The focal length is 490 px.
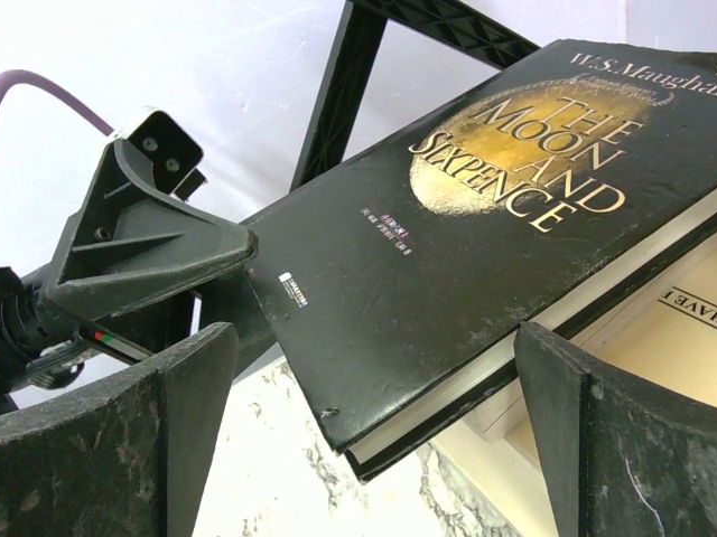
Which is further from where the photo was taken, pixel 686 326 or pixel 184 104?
pixel 184 104

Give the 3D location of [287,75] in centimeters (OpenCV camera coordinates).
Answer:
(-6.1, -16.7, 42.7)

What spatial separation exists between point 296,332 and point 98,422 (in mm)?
94

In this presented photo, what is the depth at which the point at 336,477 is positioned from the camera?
0.44 meters

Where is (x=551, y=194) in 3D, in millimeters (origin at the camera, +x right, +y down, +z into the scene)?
(70, -27, 171)

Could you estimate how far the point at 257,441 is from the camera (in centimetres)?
50.0

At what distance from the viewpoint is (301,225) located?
0.22m

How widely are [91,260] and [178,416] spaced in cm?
13.2

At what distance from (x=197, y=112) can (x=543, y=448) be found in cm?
39.4

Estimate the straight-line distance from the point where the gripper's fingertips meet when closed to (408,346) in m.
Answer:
0.01

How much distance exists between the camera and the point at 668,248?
0.15m

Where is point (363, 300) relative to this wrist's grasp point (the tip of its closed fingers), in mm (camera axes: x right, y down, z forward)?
(-2, -8, 23)

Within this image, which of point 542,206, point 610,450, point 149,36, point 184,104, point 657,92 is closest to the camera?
point 610,450

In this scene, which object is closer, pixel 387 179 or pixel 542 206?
pixel 542 206

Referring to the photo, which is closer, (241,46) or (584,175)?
(584,175)

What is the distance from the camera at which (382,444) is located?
0.14m

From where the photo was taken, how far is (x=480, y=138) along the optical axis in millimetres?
215

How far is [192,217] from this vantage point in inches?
8.32

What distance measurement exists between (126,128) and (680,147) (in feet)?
0.95

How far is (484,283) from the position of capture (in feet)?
0.51

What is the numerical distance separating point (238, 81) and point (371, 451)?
0.36 metres

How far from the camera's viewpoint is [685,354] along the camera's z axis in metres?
0.16

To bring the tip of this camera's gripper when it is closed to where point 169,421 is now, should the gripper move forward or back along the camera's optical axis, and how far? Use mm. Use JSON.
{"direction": "back", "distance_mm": 44}

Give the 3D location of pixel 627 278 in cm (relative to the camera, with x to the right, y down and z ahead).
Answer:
(8.8, 0.3, 15.1)

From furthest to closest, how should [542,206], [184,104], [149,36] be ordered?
[184,104], [149,36], [542,206]

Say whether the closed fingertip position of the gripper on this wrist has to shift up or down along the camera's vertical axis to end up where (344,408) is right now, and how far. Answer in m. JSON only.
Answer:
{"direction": "down", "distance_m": 0.022}

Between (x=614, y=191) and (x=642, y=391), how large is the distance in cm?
9.6
